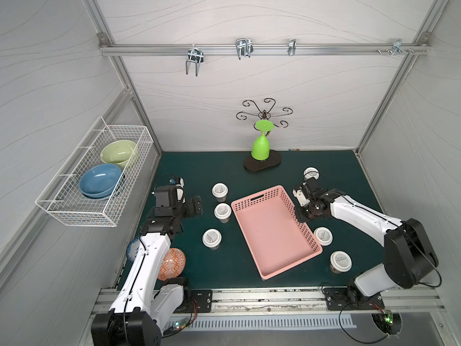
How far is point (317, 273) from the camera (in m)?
0.812
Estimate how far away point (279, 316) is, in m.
0.726
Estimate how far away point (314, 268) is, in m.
0.822
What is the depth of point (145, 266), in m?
0.463
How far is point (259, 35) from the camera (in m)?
0.815
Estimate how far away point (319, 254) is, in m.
0.785
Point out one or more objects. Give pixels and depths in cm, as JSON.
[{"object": "dark oval stand base", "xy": [251, 164], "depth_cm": 117.0}, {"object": "aluminium base rail", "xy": [225, 301], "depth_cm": 76.4}, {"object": "green upside-down wine glass", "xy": [260, 146], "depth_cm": 92.4}, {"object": "aluminium top rail", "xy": [105, 49], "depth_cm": 78.6}, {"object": "bronze scroll stand rod", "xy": [266, 116], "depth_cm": 94.1}, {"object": "blue bowl", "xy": [99, 181], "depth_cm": 66.4}]
